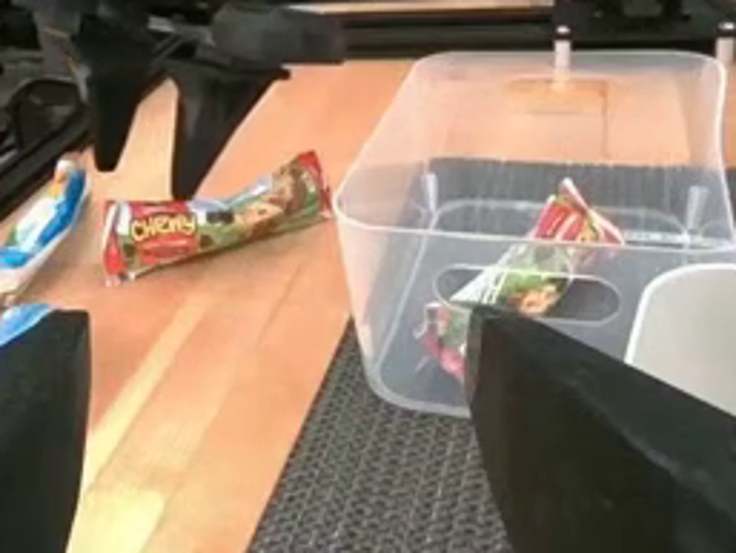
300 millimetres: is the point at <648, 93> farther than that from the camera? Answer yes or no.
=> yes
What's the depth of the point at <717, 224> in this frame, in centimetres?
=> Approximately 40.8 centimetres.
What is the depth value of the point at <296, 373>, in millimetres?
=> Its depth is about 393 millimetres.
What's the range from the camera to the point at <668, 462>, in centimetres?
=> I'd say 7.5 centimetres.
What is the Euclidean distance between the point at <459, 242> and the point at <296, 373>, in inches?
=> Close to 4.3 inches.
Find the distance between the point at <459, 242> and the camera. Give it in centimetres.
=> Roughly 31.8 centimetres.
